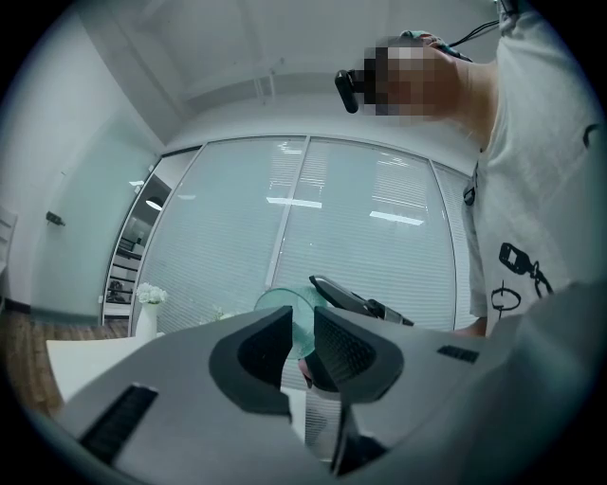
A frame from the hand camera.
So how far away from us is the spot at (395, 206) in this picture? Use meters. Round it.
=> 0.79 meters
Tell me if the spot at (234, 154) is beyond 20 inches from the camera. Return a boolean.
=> True
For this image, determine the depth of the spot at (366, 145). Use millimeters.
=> 973 millimeters
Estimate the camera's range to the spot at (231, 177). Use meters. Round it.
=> 0.95 meters
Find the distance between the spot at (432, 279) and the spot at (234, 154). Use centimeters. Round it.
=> 166 centimeters
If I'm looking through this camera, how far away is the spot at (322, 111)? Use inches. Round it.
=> 45 inches
